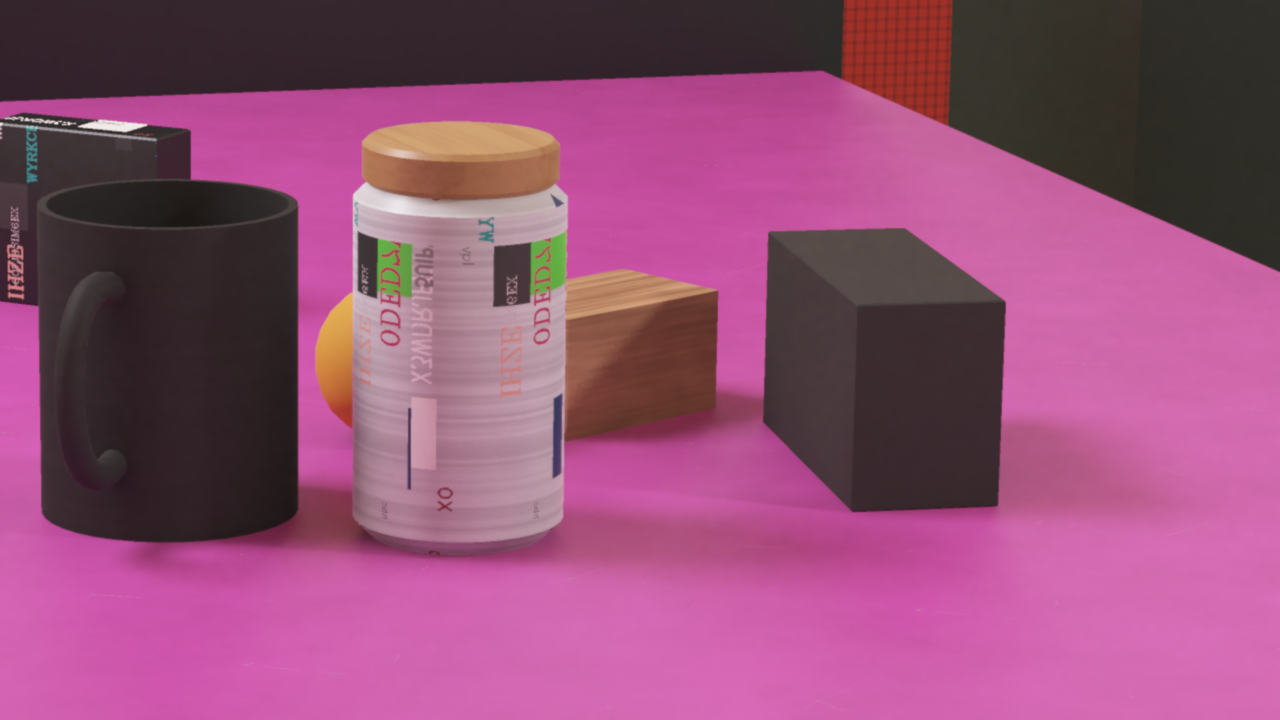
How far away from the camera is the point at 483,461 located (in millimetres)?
1386

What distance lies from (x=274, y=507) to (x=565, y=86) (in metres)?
0.919

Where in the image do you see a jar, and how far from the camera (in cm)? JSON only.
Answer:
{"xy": [459, 337], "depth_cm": 137.5}

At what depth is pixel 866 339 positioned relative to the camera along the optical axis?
1.446m

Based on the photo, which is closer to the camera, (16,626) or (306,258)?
(16,626)

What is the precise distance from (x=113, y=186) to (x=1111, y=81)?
2402mm

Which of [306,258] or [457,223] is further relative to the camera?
[306,258]

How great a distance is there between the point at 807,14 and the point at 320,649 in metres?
1.137

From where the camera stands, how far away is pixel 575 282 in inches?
63.08

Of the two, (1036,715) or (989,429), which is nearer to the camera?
(1036,715)

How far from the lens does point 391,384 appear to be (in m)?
1.386

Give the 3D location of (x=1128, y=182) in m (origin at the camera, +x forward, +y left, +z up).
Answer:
(3.752, -0.437, 0.159)

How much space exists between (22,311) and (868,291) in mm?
439

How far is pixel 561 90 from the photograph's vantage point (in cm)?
230.6

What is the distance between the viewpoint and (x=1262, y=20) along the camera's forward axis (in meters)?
3.747

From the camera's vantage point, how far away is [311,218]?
6.385 ft

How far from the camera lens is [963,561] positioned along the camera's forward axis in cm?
140.2

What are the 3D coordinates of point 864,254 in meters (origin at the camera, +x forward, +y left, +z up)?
(1.525, -0.082, 0.038)
